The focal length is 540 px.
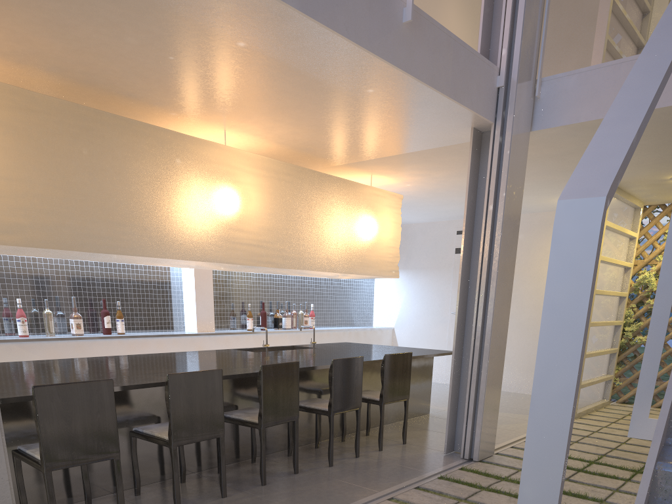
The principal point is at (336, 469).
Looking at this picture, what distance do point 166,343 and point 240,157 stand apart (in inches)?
48.5

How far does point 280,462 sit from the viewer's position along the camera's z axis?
2.14m

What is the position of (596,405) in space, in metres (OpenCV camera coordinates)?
(1.64, -0.40, 3.40)

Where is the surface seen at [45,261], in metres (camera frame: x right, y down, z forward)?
(-1.44, -1.03, 2.68)

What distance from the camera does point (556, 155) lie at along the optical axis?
7.46ft

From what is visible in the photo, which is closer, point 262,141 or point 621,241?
point 262,141

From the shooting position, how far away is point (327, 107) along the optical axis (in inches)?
70.0

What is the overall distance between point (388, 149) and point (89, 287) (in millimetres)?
1682

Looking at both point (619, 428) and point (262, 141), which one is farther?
point (619, 428)

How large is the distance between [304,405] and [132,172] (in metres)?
0.97

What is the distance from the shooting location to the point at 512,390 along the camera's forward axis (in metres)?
4.04

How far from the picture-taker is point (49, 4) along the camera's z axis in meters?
1.19

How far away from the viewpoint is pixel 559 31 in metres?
3.36

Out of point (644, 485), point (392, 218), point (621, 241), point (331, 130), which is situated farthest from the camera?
point (621, 241)

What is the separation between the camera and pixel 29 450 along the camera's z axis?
142 cm

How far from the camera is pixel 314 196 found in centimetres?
240

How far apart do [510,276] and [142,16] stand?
1.43 meters

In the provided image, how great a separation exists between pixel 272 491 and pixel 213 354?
963mm

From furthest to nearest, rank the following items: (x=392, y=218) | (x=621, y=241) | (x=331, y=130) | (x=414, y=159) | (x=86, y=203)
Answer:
(x=621, y=241), (x=392, y=218), (x=414, y=159), (x=331, y=130), (x=86, y=203)

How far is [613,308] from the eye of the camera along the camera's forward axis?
3339 millimetres

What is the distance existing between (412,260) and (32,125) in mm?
3265

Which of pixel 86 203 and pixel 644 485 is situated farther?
pixel 86 203

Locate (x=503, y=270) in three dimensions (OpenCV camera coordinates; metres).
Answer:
(0.63, -0.75, 2.03)
